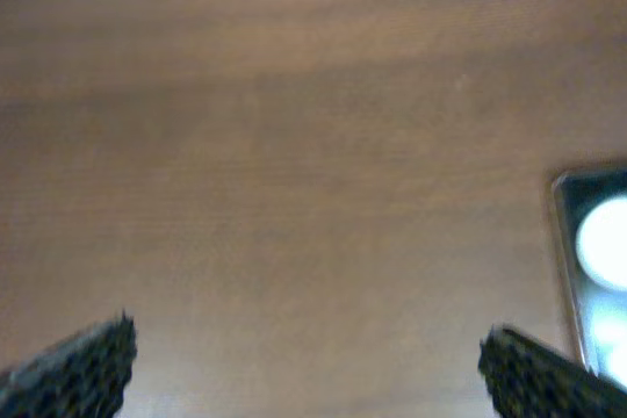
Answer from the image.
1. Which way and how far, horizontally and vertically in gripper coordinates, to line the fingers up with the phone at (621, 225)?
right: 189 millimeters and down: 38 millimeters
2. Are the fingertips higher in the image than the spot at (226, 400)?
yes
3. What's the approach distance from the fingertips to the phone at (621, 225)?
133 millimeters
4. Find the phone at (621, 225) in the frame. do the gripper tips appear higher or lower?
lower
